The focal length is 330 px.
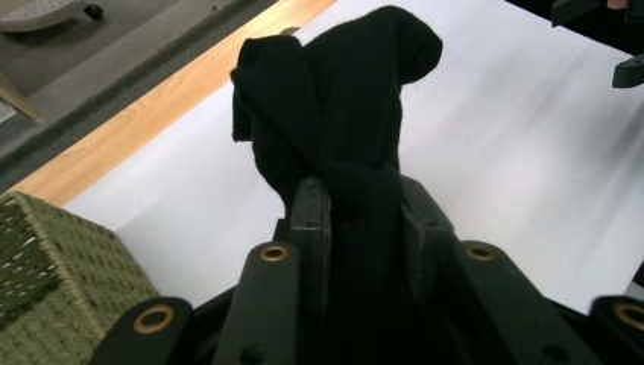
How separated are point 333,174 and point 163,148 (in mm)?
375

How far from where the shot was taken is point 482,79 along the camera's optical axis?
0.431m

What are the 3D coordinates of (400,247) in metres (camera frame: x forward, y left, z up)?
(0.092, -0.022, -0.018)

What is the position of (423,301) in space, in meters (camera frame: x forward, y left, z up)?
(0.080, -0.024, -0.029)

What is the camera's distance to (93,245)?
0.296 m

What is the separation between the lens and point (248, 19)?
1.441 m

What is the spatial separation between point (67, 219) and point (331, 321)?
12.03 inches

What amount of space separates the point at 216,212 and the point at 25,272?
18.1 cm

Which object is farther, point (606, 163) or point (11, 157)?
point (11, 157)

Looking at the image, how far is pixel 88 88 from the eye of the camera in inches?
51.16

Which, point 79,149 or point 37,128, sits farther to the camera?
point 37,128

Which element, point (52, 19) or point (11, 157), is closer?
point (11, 157)

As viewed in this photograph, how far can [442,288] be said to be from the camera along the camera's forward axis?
2.93 inches

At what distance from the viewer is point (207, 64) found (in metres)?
0.494

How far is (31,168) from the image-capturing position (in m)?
1.158

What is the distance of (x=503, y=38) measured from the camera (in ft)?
1.507

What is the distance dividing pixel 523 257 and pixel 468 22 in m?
0.343

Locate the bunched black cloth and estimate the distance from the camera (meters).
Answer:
[342, 114], 0.104 meters
